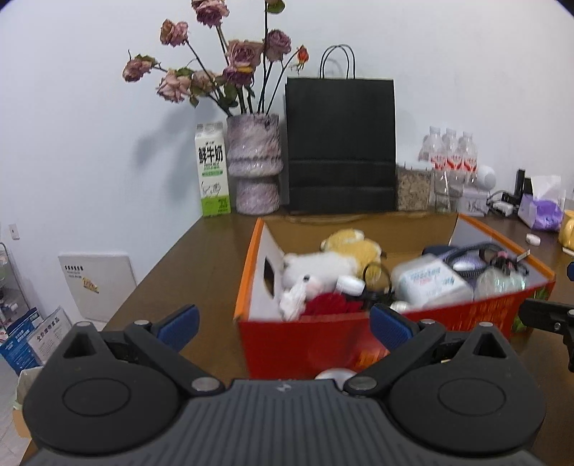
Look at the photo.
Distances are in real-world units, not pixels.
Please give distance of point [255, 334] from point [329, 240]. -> 0.210 m.
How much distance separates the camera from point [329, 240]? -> 0.357 m.
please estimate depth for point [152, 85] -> 0.623 m.
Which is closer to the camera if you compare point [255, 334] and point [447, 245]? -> Point [255, 334].
